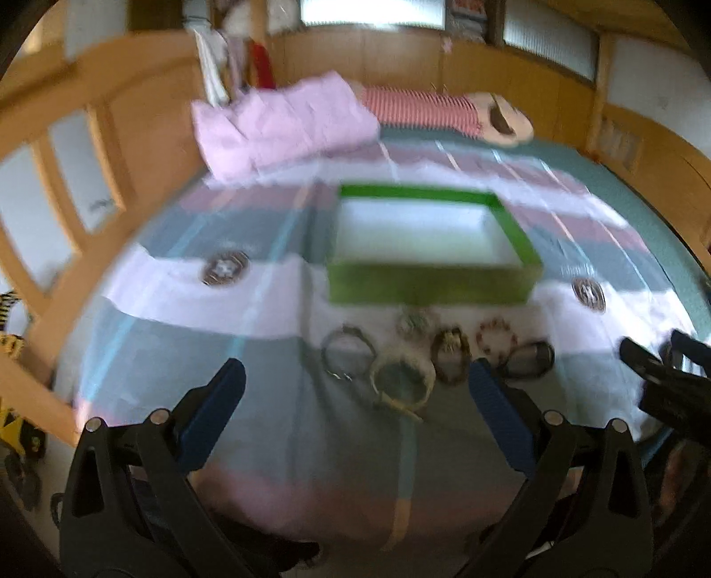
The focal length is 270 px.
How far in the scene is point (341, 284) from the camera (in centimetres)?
31.9

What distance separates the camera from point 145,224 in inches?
17.90

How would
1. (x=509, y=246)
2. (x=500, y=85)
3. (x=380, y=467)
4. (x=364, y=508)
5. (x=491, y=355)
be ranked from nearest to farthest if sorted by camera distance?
(x=364, y=508), (x=380, y=467), (x=491, y=355), (x=509, y=246), (x=500, y=85)

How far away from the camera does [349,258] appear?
40.5 centimetres

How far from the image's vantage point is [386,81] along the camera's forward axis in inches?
42.05

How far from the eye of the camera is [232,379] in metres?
0.093

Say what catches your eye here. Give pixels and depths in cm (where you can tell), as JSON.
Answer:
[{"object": "pale bracelet", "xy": [403, 379]}, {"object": "silver bangle", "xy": [348, 353]}, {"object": "red beaded bracelet", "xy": [497, 340]}, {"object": "striped bedspread", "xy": [186, 337], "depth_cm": 30.2}, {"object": "striped plush toy", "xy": [444, 111], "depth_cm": 96.4}, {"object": "pink blanket", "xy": [284, 124], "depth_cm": 63.9}]

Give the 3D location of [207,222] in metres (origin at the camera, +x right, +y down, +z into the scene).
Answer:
(-0.301, -0.120, 0.488)

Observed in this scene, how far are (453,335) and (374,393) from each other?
0.391 feet

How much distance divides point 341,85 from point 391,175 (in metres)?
0.440

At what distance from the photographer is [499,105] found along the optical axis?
2.940 feet

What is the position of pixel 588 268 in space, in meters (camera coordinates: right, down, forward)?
(0.455, -0.026, 0.390)

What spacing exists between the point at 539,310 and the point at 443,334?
164 mm

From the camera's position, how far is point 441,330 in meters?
0.315

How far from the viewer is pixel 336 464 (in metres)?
0.208

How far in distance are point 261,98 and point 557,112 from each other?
5.207ft

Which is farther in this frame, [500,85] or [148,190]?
[500,85]

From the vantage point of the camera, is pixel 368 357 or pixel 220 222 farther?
pixel 220 222
